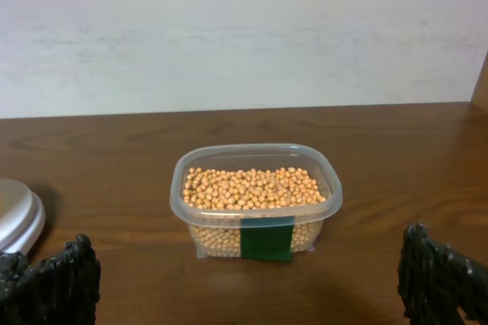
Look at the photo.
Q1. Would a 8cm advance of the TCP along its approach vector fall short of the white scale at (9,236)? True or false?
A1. true

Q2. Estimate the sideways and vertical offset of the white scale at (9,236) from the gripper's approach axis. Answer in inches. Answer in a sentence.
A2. The in-plane displacement from the gripper axis to the white scale at (9,236) amounts to 8.5in left and 4.5in down.

